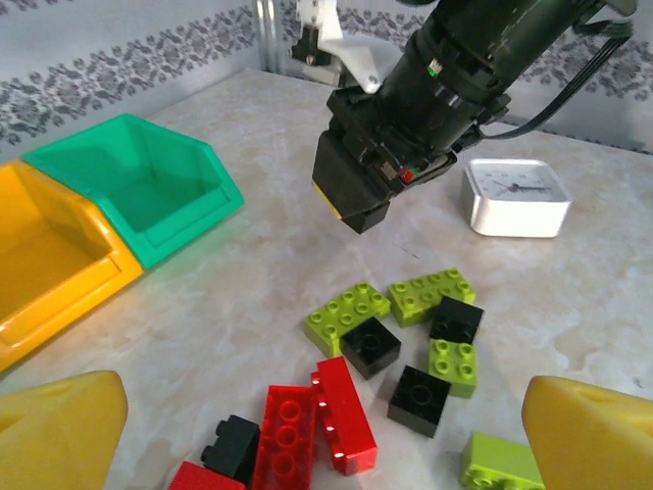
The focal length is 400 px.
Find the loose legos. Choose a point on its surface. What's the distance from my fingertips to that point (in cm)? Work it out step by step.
Where the fingertips would meet: pixel (323, 394), depth ~ 9.4 cm
Loose legos: pixel (347, 314), depth ~ 30.6 cm
Ahead = object depth - fingertip depth = 30.6 - 9.4 = 21.2 cm
Right of the fingertips ~ 2.0 cm
Down from the fingertips ~ 1.6 cm
Straight-line distance = sqrt(ahead**2 + right**2 + down**2) = sqrt(21.2**2 + 2.0**2 + 1.6**2) = 21.4 cm
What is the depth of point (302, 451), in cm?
23.7
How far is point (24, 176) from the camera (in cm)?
37.2
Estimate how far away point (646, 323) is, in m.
0.315
